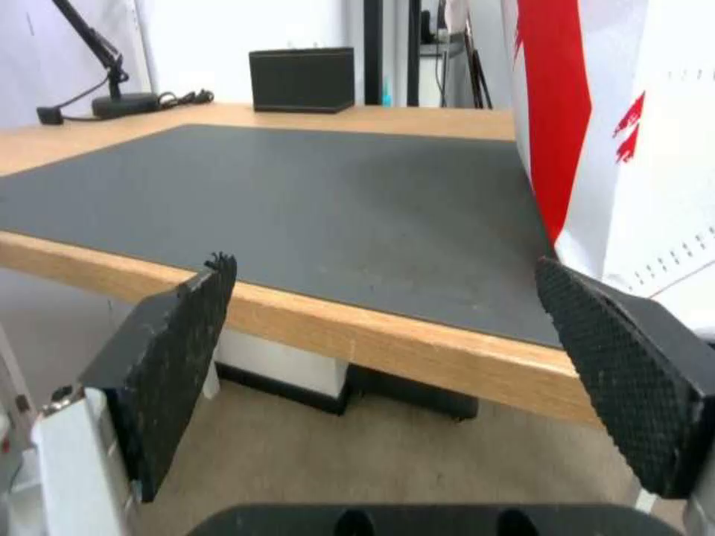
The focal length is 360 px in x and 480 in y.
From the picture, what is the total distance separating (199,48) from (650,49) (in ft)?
3.45

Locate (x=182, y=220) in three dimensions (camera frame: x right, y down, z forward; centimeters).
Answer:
(-17.5, -3.3, 36.2)

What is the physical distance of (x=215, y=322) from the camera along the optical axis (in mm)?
110

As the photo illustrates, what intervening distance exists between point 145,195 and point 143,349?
0.41 metres

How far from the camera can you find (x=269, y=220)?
35.2 centimetres

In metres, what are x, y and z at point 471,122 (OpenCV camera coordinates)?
(0.204, -0.193, 0.654)

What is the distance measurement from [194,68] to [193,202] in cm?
75.2

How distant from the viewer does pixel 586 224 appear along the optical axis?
0.683 ft

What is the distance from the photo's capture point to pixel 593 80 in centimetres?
19.0

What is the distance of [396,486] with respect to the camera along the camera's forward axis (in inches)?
40.37

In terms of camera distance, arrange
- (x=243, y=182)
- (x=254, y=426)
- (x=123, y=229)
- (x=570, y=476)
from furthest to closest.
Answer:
1. (x=254, y=426)
2. (x=570, y=476)
3. (x=243, y=182)
4. (x=123, y=229)

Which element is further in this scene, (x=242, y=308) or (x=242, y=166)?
(x=242, y=166)

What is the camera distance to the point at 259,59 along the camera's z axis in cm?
78.9

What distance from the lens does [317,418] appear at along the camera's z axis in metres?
1.22

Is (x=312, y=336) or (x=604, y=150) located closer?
(x=604, y=150)

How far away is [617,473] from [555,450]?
0.16 m

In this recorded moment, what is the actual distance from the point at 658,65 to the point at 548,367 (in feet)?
0.40

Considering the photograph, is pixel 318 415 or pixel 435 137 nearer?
pixel 435 137

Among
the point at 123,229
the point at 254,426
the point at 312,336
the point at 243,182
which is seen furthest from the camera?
the point at 254,426

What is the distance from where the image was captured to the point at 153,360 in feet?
0.26

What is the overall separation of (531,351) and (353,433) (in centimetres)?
102.8

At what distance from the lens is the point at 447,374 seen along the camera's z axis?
0.23 m

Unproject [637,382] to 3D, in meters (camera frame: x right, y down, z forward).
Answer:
(0.064, 0.020, 0.082)
